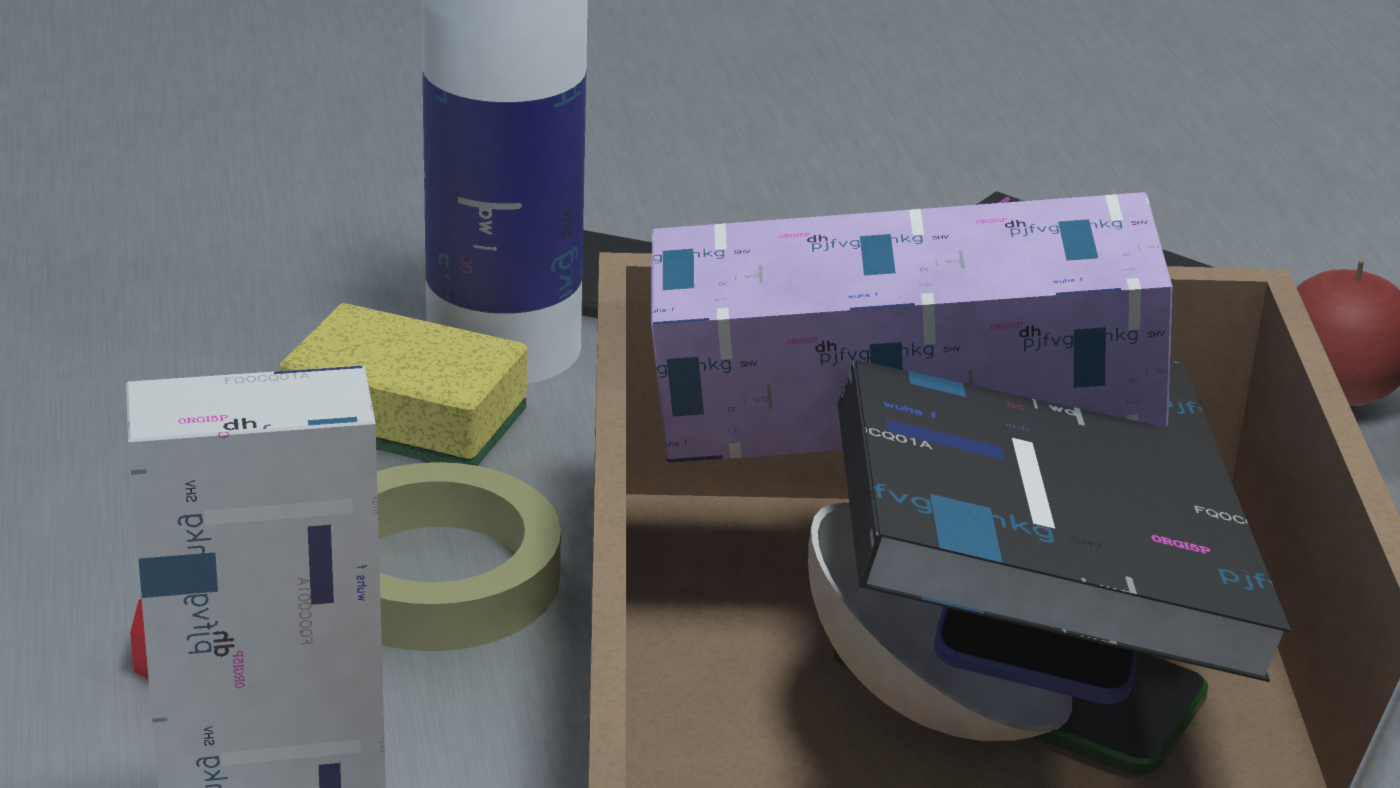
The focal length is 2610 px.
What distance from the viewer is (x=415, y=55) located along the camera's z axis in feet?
5.202

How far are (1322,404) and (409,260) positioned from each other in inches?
20.41

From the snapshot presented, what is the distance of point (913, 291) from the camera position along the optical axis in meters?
1.018

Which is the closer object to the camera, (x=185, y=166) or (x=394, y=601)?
(x=394, y=601)

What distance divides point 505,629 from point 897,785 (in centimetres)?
18.2

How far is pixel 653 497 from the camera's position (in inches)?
46.33

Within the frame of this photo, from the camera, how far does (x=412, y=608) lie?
1.067m

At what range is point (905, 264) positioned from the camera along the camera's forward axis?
1.034 metres

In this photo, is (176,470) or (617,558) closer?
(176,470)

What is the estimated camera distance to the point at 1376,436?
125.3cm

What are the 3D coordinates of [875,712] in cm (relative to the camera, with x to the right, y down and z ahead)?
(7.1, 12.8, 105.0)

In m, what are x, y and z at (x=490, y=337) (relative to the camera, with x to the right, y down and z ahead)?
(-0.098, -0.027, 1.229)

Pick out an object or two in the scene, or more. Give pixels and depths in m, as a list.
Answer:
- sponge [424,381]: 1.192 m
- book [1056,517]: 0.947 m

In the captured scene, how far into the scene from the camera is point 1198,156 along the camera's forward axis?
1509 millimetres

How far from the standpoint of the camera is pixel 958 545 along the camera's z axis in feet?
2.972

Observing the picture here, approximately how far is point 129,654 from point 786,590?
27.6cm

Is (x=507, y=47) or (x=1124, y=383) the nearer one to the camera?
(x=1124, y=383)

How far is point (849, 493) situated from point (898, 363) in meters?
0.081
